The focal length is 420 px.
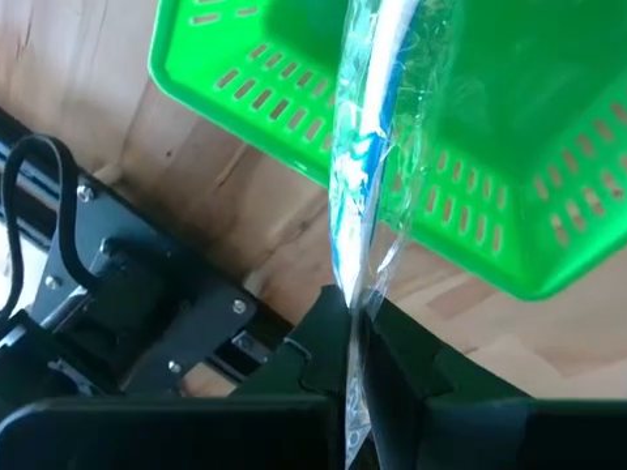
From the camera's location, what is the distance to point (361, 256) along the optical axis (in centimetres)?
9.3

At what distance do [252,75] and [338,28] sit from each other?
0.131 feet

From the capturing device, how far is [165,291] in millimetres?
254

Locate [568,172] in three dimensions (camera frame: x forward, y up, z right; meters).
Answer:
(0.149, 0.022, 0.090)

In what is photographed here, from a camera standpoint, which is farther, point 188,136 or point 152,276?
point 152,276

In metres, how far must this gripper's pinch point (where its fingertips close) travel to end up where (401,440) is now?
0.047

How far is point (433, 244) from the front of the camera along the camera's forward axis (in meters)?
0.140

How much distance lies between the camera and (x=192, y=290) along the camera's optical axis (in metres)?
0.250

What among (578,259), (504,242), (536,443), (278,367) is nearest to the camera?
(536,443)

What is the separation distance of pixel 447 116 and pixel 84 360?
0.210 meters

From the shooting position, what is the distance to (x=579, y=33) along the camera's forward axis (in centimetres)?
14.2

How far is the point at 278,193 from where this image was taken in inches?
8.61

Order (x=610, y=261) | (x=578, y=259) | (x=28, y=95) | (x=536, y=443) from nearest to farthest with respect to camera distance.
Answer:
(x=536, y=443) < (x=578, y=259) < (x=610, y=261) < (x=28, y=95)

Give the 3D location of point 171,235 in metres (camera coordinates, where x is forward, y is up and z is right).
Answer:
(0.236, 0.000, -0.079)

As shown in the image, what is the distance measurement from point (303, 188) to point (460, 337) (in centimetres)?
12.3

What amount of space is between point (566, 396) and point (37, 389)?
0.272m

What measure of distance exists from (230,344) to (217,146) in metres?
0.129

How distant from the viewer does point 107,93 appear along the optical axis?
212mm

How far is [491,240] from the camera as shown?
5.70 inches

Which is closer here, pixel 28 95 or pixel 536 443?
pixel 536 443

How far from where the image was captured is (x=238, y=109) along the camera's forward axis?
13.7 centimetres

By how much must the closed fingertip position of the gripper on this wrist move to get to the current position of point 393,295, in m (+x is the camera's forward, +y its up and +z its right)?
(0.125, -0.014, 0.035)

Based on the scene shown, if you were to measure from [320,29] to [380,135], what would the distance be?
0.302ft

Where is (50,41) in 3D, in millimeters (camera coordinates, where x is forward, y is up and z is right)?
(203, 94, -128)

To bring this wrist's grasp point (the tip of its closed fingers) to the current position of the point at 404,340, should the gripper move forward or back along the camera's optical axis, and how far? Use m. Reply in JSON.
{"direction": "back", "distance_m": 0.036}

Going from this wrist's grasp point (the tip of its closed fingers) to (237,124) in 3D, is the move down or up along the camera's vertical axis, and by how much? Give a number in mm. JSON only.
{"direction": "up", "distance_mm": 56}

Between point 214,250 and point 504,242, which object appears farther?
point 214,250
